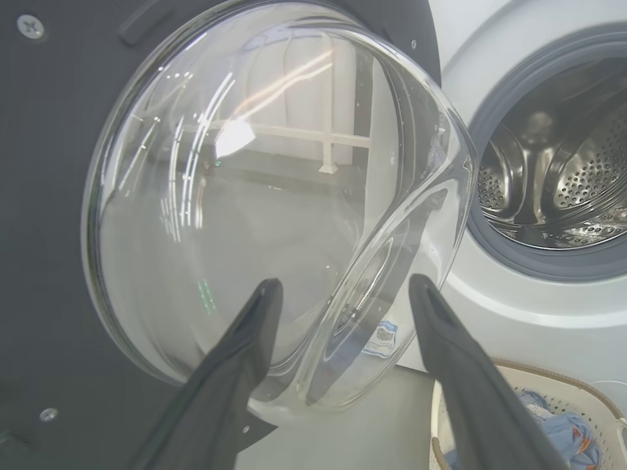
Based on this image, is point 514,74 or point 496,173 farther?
point 496,173

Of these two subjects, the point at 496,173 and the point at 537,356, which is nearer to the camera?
the point at 537,356

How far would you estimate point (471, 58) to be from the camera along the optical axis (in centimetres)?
33.9

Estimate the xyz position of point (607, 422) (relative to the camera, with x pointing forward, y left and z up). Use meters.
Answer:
(0.424, -0.438, -0.283)

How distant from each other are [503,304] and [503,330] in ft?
0.148

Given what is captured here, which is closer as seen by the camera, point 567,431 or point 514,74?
point 514,74

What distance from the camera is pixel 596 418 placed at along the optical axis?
1.450 ft

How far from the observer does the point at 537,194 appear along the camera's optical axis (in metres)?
0.664

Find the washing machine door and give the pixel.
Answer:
[230,196]

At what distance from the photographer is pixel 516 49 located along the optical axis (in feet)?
1.046

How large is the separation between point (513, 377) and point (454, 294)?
0.178 meters

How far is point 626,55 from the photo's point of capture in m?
0.280

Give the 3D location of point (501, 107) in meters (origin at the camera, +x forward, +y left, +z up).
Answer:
(0.353, -0.222, 0.151)

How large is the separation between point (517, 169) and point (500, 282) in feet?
1.071

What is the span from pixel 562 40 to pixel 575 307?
376 mm

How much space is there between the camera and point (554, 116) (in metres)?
0.576

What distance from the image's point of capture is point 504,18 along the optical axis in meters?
0.304

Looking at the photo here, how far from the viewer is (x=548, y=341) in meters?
0.473
